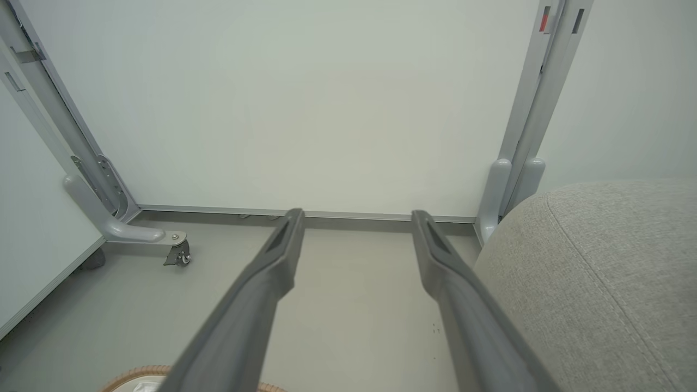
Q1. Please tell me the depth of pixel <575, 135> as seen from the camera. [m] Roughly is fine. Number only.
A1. 0.50

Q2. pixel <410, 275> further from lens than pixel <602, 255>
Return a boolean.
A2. True

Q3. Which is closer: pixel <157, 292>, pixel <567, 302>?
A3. pixel <567, 302>

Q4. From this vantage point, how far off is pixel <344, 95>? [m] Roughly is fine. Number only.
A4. 0.51

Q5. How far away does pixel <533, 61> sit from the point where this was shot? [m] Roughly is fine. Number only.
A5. 0.44

